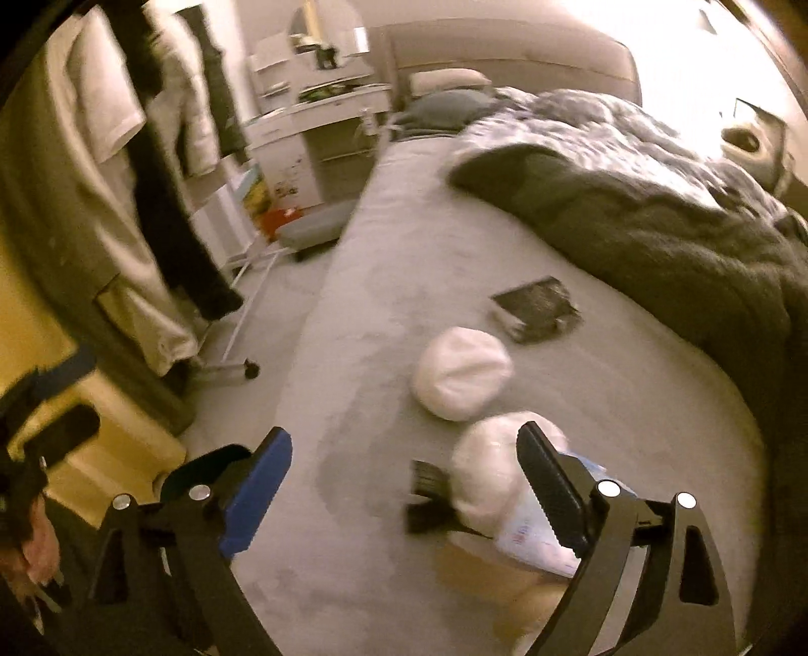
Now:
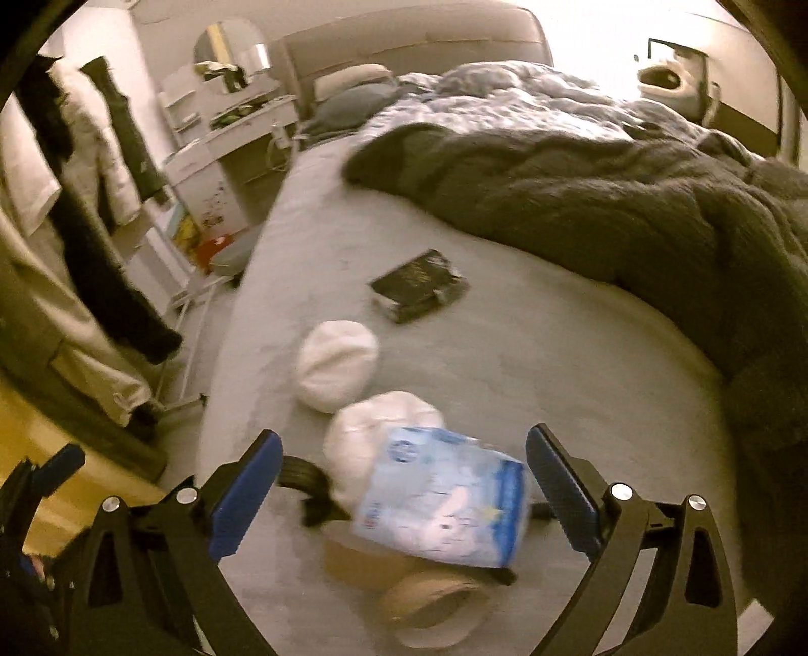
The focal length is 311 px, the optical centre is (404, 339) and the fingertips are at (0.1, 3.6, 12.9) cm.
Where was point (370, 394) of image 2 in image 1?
[499, 410]
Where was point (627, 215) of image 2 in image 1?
[728, 290]
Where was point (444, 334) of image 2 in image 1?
[562, 363]
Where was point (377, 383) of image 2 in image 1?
[500, 399]
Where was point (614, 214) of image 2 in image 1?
[718, 287]
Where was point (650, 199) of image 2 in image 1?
[747, 280]
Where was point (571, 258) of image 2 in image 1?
[671, 315]
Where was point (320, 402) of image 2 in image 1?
[448, 409]
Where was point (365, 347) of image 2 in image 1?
[504, 362]
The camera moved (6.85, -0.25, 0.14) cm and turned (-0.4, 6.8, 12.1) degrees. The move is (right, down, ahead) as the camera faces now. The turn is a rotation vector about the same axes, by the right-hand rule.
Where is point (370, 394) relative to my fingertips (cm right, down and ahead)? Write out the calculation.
Same point in image 1: (499, 410)
Lens distortion: small
With the camera's turn undone = (499, 410) rotated by (0.4, -6.8, -12.1) degrees = (472, 389)
Shift in x = 472 − 370 = 102 px
Pixels from centre = 472 − 404 = 68 px
Depth = (focal length × move right − pixels from centre × move ahead) / shift = (311 × 6.85 − 68 × 0.14) / 102 = (2130.35 − 9.52) / 102 = 2120.83 / 102 = 20.8 cm
Right of the camera = (x − centre x) × depth / focal length = (370 − 404) × 20.8 / 311 = -2.3 cm
Down from the camera = (y − centre y) × depth / focal length = (394 − 339) × 20.8 / 311 = 3.7 cm
From the fingertips = (right, down, depth) − fingertips = (-2.3, 3.7, 20.8) − (0.1, 3.6, 12.9) = (-2.4, 0.1, 7.9) cm
Would closing now pinch that exact spot? no
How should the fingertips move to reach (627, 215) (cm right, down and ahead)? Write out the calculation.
Same point in image 1: (728, 290)
Lens distortion: too large to triangulate
Estimated depth ≈ 17.6 cm
Right of the camera ≈ 17.0 cm
Down from the camera ≈ -9.5 cm
From the fingertips = (right, down, depth) − fingertips = (17.0, -9.5, 17.6) − (0.1, 3.6, 12.9) = (16.9, -13.1, 4.7) cm
Would closing now pinch that exact spot? no
